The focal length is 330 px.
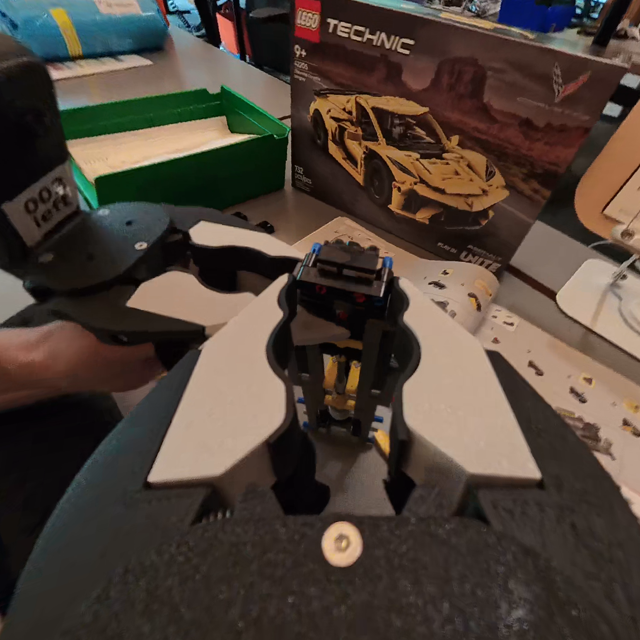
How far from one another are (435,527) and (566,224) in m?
2.18

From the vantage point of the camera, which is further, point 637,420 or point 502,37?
point 637,420

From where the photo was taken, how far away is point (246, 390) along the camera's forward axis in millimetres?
83

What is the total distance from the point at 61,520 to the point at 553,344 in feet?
1.57

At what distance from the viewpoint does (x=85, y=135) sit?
0.55 m

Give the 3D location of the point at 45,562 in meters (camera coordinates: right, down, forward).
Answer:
(-0.041, 0.037, 0.056)

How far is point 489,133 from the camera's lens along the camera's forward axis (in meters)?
0.36

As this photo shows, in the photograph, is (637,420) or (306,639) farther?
(637,420)

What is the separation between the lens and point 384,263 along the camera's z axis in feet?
0.46

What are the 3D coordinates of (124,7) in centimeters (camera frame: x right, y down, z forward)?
(-51.2, -83.2, 92.0)

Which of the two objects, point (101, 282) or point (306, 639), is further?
point (101, 282)

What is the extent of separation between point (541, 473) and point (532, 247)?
577 millimetres

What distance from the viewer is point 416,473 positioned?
2.80 inches

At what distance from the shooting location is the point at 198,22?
3627mm

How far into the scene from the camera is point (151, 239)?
7.25 inches

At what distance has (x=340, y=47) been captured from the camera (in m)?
0.41

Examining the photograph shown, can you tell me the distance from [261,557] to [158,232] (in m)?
0.18

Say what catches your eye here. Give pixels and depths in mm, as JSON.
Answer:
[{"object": "grey table", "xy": [544, 256], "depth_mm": 509}, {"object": "open instruction booklet", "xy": [532, 368], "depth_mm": 375}, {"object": "green tray", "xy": [192, 170], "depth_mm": 469}]
